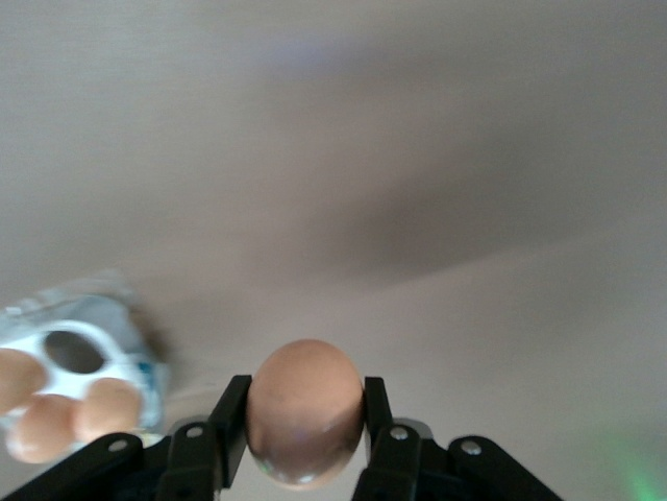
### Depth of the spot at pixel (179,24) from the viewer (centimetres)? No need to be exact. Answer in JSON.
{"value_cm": 20}

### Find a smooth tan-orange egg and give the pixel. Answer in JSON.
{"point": [305, 412]}

